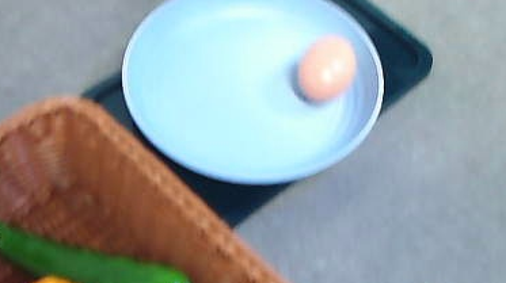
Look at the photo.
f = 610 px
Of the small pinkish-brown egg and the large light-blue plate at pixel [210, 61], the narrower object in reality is the small pinkish-brown egg.
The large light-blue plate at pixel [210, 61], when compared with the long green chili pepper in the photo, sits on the right.
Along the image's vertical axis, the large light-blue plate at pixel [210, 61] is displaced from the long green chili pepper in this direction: up.
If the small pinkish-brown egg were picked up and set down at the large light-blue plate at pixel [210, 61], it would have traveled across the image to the left.
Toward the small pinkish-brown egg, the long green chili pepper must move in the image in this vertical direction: up.
